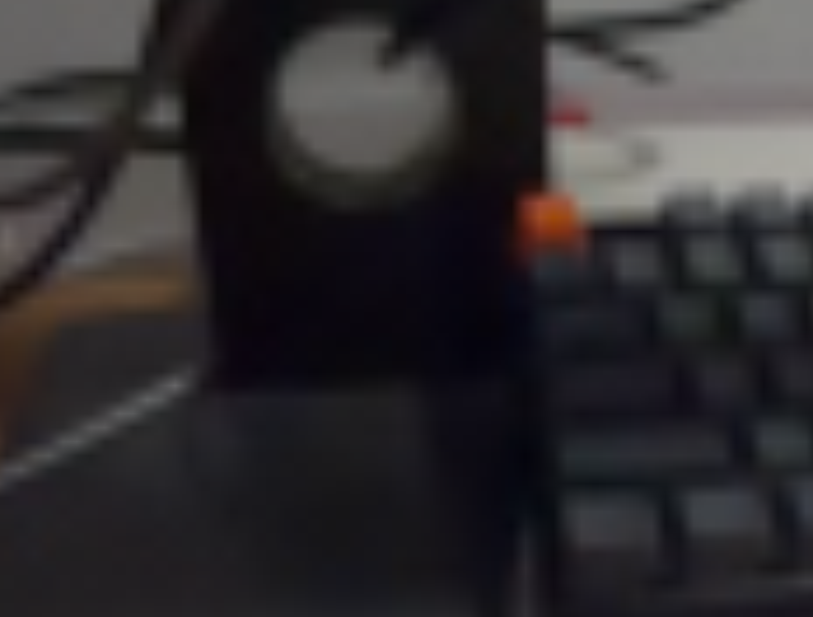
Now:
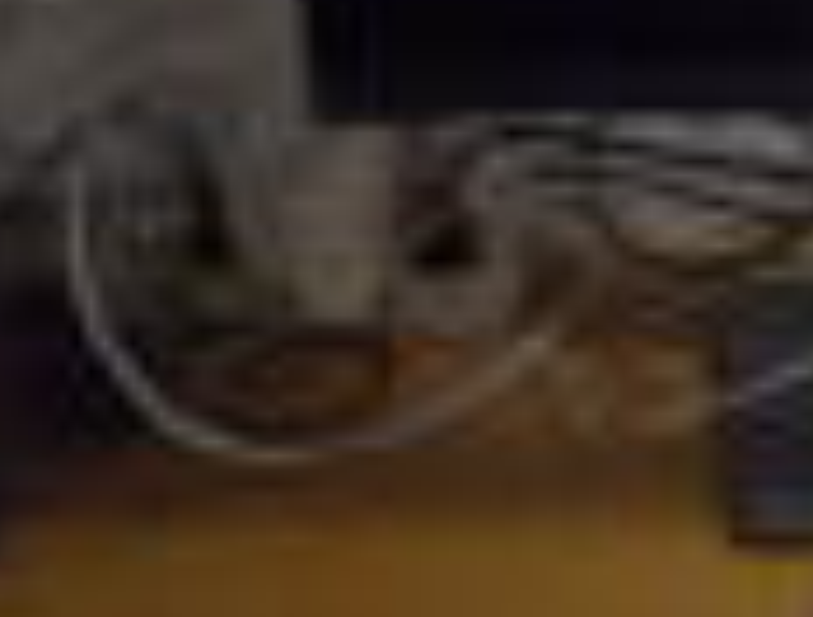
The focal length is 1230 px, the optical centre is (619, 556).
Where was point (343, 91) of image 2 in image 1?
out of view
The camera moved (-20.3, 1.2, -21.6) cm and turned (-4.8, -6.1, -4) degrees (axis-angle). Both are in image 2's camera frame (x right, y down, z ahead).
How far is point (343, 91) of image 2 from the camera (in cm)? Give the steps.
Match in image 1: out of view, so can't triangulate
Depth ≈ 39.0 cm
